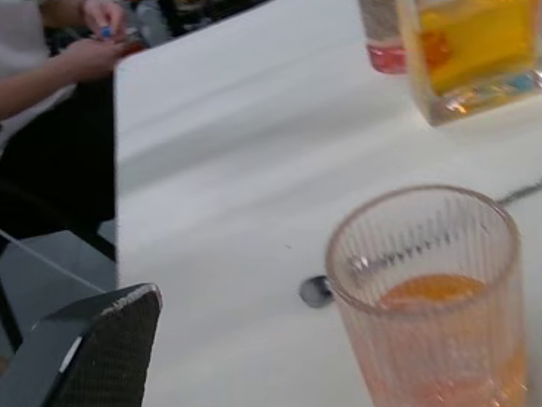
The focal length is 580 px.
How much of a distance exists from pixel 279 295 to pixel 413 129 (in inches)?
6.93

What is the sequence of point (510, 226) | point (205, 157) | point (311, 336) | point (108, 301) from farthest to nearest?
point (205, 157) → point (311, 336) → point (510, 226) → point (108, 301)

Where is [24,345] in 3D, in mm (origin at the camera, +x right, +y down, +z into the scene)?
(-30, 17, 70)

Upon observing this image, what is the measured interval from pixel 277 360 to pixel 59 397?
238 millimetres

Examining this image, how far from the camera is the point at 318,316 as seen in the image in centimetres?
30.7

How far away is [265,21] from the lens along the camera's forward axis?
2.229ft

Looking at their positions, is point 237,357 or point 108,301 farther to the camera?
point 237,357

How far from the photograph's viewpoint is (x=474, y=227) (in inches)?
8.57

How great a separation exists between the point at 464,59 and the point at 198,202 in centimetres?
21.3

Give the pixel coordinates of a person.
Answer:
(52, 53)

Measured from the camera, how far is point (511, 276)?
0.582 feet

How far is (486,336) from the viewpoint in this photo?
0.188 m

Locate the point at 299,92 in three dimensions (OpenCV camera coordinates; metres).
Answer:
(0.026, -0.097, 0.519)

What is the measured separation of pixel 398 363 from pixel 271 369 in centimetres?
10.1

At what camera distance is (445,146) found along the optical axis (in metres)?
0.398

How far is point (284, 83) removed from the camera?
1.777 feet

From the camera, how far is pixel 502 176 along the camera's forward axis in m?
0.354

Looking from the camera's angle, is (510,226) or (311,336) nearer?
(510,226)
